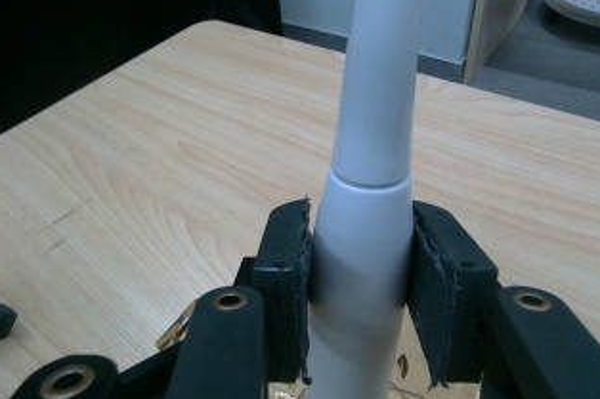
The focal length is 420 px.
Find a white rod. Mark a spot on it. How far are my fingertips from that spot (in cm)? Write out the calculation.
Where the fingertips would meet: pixel (355, 231), depth: about 11.2 cm
White rod: pixel (364, 226), depth: about 8.3 cm
Forward = object depth - fingertip depth = 8.3 - 11.2 = -2.9 cm
Right of the fingertips: about 0.0 cm
Down from the fingertips: about -0.3 cm
Total distance = sqrt(forward^2 + right^2 + down^2) = sqrt((-2.9)^2 + 0.0^2 + (-0.3)^2) = 2.9 cm
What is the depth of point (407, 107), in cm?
7.8
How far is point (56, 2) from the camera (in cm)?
105.5
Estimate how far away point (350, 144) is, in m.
0.081
